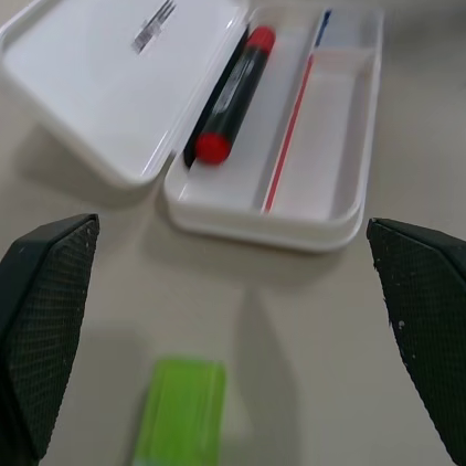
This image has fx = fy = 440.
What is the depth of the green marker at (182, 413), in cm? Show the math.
Real size ≈ 2.6 cm
Endpoints: (142, 410), (222, 417)
Size in pixels = sqrt((222 - 142)^2 + (417 - 410)^2) = 80 px
Distance = focal length * real size / size in pixels = 440 * 2.6 / 80 = 14.3 cm
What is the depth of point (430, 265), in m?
0.076
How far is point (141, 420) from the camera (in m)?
0.145
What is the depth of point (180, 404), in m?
0.141
